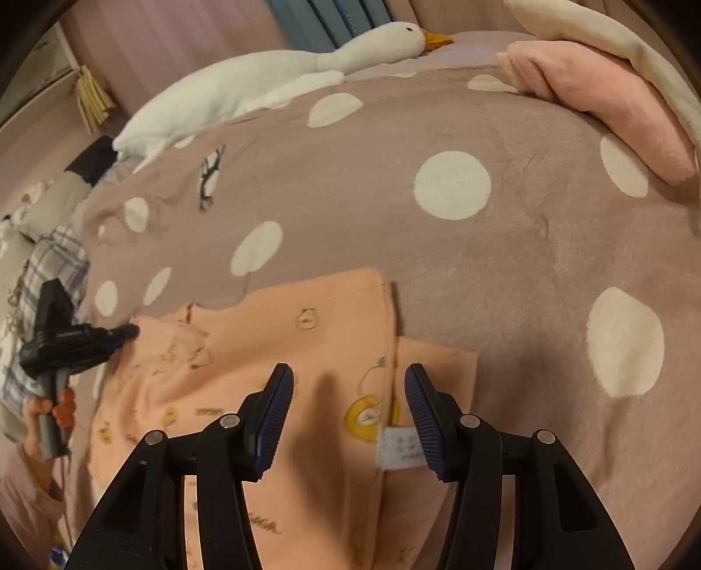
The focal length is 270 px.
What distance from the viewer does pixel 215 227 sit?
31.8cm

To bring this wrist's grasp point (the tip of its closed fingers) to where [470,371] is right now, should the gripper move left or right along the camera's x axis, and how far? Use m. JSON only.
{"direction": "right", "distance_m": 0.061}

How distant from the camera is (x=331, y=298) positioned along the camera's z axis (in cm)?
16.9

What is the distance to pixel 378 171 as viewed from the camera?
9.14 inches

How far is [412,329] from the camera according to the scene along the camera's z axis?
0.160 m

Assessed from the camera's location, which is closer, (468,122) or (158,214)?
(468,122)

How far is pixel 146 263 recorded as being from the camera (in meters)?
0.371

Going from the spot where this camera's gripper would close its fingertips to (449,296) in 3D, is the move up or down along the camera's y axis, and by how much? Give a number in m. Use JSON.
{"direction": "up", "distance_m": 0.040}

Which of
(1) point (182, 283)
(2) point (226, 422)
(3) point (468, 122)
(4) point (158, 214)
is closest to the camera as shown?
(2) point (226, 422)

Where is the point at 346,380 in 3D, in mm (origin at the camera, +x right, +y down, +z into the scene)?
(-2, 41, 137)

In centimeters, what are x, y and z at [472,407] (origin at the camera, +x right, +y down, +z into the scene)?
(6.2, 5.4, 12.1)

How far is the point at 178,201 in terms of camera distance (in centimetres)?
36.4

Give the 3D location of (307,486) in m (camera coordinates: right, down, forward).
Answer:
(-0.021, 0.091, 0.110)

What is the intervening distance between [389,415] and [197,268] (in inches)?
11.60

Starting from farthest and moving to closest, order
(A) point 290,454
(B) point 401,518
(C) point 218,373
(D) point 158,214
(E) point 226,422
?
(D) point 158,214 → (C) point 218,373 → (A) point 290,454 → (B) point 401,518 → (E) point 226,422

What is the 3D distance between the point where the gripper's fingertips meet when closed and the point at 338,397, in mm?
15

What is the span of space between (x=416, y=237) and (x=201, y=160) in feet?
1.202

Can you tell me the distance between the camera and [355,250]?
0.214 metres

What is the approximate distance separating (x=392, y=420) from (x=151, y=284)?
1.348ft

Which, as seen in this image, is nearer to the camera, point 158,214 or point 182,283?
point 182,283

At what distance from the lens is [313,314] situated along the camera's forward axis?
16.6 cm

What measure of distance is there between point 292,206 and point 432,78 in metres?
0.252

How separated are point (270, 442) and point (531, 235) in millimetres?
198

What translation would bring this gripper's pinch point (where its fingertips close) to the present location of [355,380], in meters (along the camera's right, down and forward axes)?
(0.001, 0.004, 0.006)

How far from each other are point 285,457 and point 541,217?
0.231 m

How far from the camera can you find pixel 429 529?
0.090 m

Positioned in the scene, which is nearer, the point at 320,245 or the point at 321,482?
the point at 321,482
